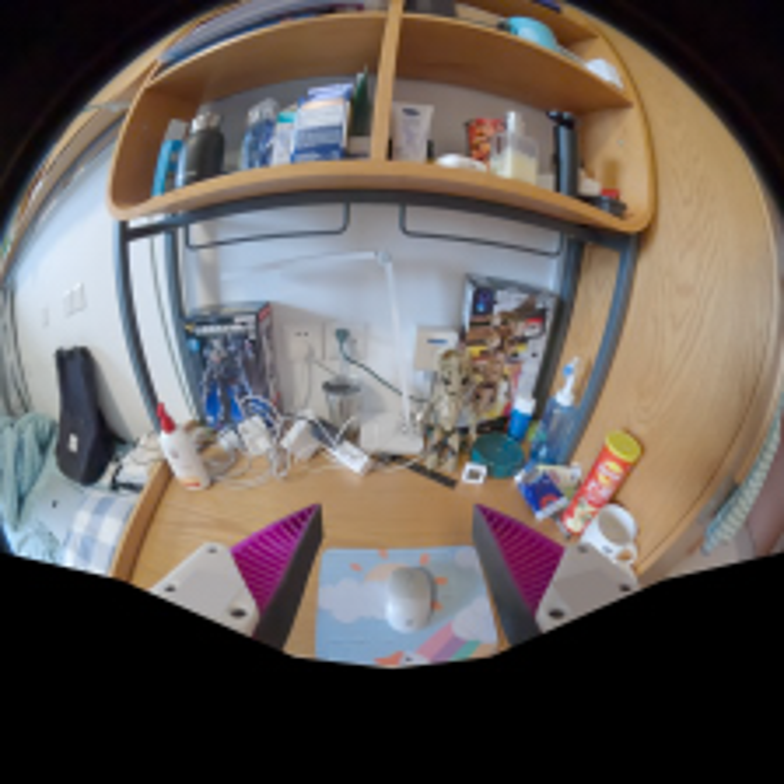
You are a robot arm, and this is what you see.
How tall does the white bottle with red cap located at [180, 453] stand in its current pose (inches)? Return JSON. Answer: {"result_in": 7.6}
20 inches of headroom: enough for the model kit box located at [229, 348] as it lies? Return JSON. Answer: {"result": true}
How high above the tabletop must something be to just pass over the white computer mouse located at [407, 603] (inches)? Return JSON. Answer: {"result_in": 2.0}
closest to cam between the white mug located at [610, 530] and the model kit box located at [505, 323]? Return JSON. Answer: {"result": "white mug"}
